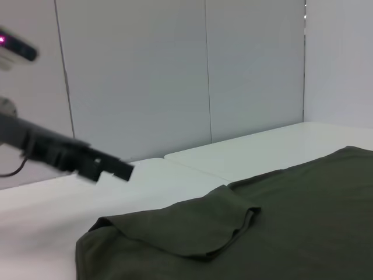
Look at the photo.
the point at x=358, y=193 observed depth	57.5 centimeters
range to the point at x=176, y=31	90.7 centimeters
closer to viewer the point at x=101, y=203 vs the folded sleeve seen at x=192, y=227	the folded sleeve seen at x=192, y=227
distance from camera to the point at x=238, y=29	102.3 centimeters
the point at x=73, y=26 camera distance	75.9 centimeters
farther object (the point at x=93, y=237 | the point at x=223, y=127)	the point at x=223, y=127
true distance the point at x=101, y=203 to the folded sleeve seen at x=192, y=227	20.7 centimeters
